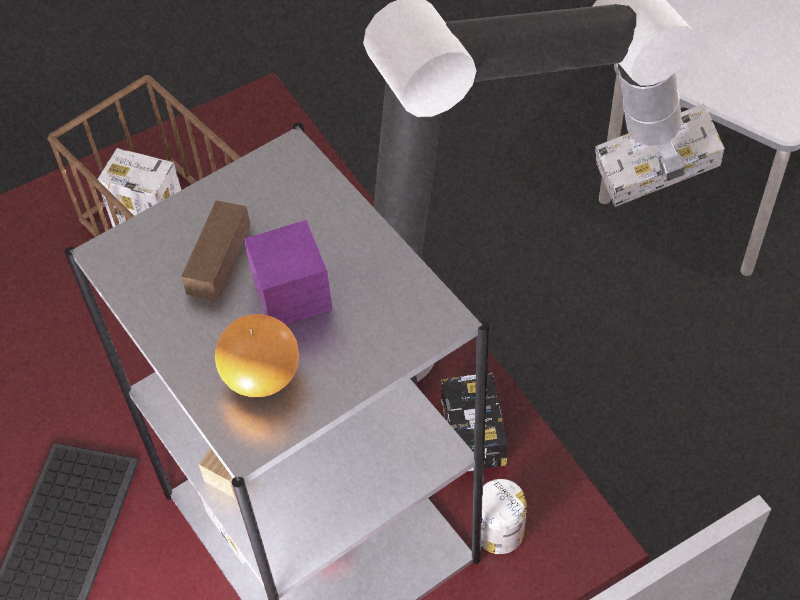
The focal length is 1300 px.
* **the jar at [502, 516] z-depth:** 169 centimetres
* **proximity winner the block at [216, 250] vs the box at [640, 162]:** the block
* **range to the spot at pixel [362, 52]:** 346 centimetres
* **how much farther the spot at pixel [624, 426] is than the spot at pixel [366, 598]:** 107 centimetres
* **the spot at pixel [302, 556] or the spot at pixel [450, 280] farther away:** the spot at pixel [450, 280]
* **the spot at pixel [716, 303] camera range:** 297 centimetres
* **estimated 3D distance, the block at [216, 250] to the box at [640, 162]:** 76 centimetres
* **the spot at pixel [493, 88] depth from viewpoint:** 337 centimetres
